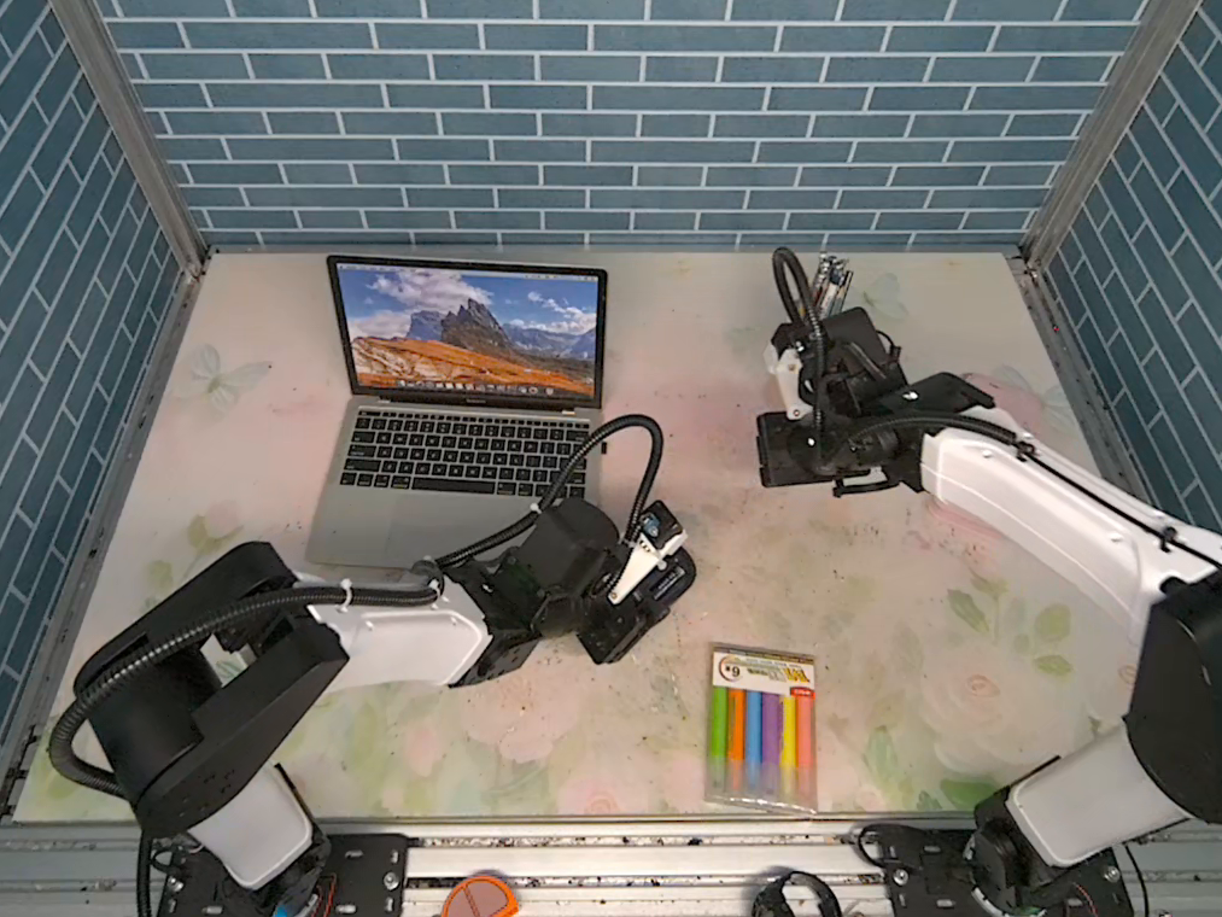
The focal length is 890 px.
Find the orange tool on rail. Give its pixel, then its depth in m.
(475, 909), 0.713 m
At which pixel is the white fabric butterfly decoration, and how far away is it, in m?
(203, 360), 1.115 m
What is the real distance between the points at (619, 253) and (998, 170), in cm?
51.6
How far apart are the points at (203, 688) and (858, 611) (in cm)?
66.7
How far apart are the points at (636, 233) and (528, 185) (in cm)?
17.6
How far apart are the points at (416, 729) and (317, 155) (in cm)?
70.1
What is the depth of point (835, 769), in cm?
81.4
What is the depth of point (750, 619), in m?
0.906
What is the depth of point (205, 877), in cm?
75.1
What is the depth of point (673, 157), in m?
1.151
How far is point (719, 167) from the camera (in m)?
1.166
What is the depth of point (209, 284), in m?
1.212
